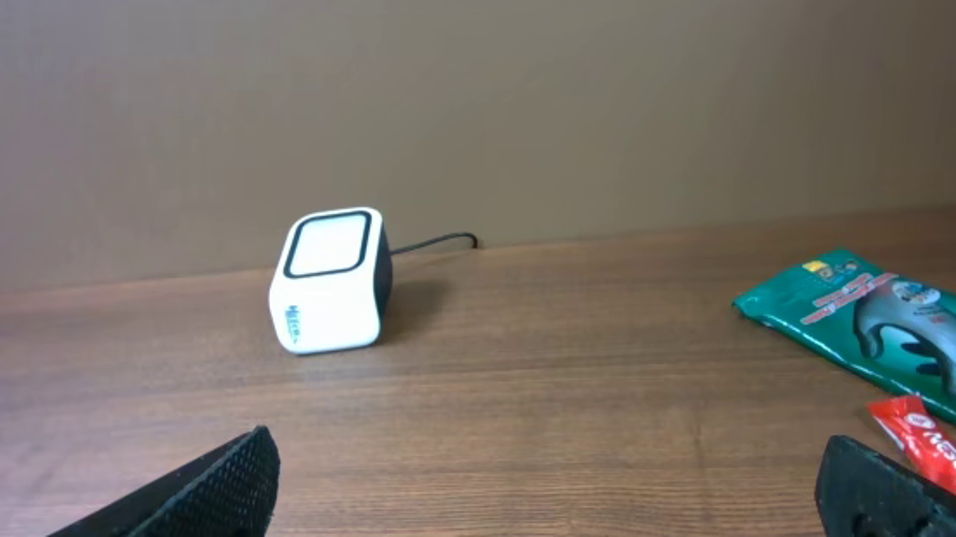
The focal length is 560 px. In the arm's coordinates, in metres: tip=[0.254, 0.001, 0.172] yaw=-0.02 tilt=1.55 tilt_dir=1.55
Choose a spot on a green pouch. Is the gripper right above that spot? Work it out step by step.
Green pouch: pixel (930, 344)
Spot straight below the gripper: below the image
Error right in the image ≈ 0.242 m
Error up in the image ≈ 0.248 m
Image right, in the arm's axes = (cos(yaw), sin(yaw)) = (cos(-0.02), sin(-0.02)) = (1.000, -0.020)
Image up, in the arm's axes = (-sin(yaw), cos(yaw)) = (0.020, 1.000)
Move = error right × image right + error up × image up = 0.242 × (1.000, -0.020) + 0.248 × (0.020, 1.000) = (0.247, 0.243) m
Goal = tip + move = (0.254, 0.001) + (0.247, 0.243) = (0.501, 0.244) m
Length of the move = √(0.247² + 0.243²) = 0.346 m
Lined up (within 0.02 m)? 0.346 ≥ 0.02, so no
